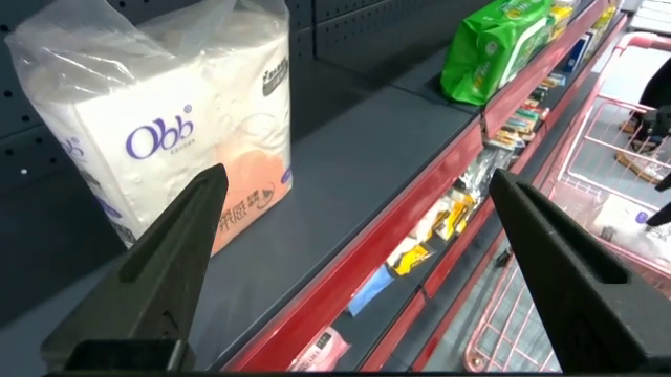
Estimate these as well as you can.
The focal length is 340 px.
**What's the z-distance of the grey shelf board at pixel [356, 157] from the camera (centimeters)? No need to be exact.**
Its depth is about 41 centimeters.

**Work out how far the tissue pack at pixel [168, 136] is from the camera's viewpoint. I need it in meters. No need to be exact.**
The depth is 0.21 meters.

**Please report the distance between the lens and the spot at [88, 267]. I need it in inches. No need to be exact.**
Depth: 12 inches.

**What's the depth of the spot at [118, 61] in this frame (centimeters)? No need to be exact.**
About 18 centimeters.

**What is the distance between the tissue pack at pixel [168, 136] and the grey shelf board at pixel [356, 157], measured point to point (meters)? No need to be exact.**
approx 0.24 meters

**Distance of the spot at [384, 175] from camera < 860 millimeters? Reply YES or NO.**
YES

